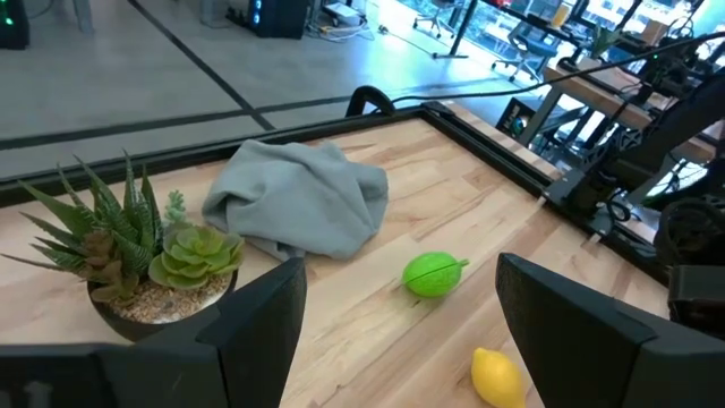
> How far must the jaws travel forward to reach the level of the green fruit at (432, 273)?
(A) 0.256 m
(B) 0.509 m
A
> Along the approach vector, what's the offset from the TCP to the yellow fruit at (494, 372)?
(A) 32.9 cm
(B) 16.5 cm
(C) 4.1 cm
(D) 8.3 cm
B
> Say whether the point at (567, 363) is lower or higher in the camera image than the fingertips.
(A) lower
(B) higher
A
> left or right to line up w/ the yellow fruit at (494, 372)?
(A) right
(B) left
A
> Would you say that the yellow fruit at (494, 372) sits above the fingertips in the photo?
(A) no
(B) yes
A
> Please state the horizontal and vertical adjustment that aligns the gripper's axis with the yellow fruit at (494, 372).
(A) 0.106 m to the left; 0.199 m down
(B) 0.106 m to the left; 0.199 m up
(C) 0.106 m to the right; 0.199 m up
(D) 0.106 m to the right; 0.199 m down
D
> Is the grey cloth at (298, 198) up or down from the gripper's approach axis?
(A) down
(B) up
A
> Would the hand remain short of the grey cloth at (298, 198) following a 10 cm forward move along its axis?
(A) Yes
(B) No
A
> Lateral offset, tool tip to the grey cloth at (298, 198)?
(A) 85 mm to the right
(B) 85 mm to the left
B
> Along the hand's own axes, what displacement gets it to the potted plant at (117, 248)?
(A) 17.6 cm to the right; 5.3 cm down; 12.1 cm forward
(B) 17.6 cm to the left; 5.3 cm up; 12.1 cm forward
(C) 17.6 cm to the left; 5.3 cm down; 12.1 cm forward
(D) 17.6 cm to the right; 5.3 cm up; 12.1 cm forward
C
